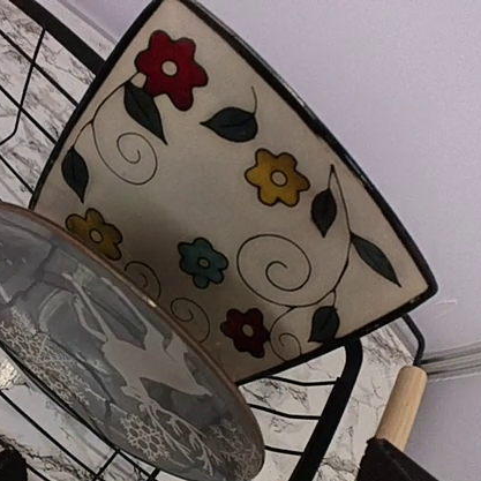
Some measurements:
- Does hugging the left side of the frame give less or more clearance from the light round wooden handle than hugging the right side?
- more
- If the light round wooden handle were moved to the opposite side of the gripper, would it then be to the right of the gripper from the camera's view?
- no
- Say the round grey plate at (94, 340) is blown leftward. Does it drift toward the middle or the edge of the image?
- the edge
